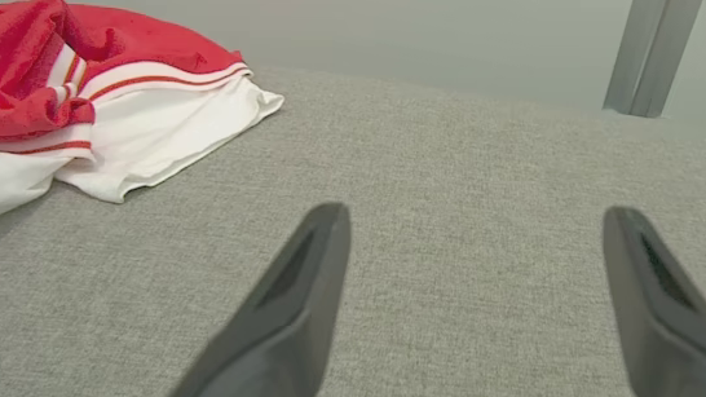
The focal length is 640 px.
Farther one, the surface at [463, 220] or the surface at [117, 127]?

The surface at [117, 127].

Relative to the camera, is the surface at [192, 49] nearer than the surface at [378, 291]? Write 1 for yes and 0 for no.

0

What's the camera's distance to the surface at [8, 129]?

12.3 inches.

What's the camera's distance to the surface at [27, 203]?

12.4 inches.

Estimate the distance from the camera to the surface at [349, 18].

29.2 inches.

